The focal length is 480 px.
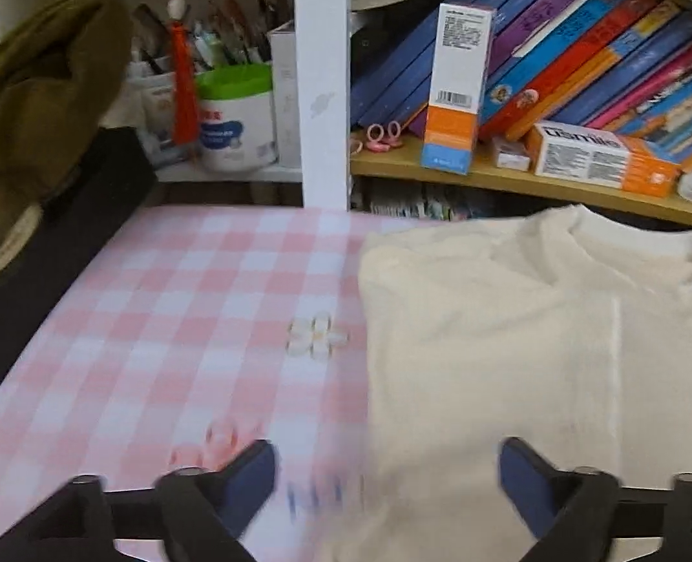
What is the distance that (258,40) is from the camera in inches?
20.35

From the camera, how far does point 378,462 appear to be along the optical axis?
0.761ft

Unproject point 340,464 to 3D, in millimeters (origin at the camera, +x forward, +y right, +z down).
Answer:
(231, -4, 92)

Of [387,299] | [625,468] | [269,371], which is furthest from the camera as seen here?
[387,299]

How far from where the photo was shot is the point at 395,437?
244 mm

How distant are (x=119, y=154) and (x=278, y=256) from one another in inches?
8.01

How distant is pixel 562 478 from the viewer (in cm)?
9.4

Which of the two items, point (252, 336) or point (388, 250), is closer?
point (252, 336)

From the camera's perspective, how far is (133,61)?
52.4cm

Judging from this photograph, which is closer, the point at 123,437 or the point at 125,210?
the point at 123,437

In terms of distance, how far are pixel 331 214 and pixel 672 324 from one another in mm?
298

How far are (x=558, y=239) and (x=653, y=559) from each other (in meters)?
0.360

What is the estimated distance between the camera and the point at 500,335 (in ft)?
0.983

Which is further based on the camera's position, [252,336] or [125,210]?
[125,210]

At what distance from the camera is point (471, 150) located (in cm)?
38.7

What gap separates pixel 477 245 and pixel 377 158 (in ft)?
0.389

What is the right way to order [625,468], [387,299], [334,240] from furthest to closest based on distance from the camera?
[334,240], [387,299], [625,468]

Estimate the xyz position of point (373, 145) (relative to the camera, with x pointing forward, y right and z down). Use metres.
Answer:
(0.428, 0.023, -0.124)

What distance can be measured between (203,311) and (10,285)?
160mm

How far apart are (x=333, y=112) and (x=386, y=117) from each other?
0.088 m

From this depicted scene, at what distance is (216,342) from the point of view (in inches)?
11.89

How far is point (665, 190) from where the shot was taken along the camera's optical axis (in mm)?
391

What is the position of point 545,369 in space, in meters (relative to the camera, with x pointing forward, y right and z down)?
(0.276, 0.123, 0.054)
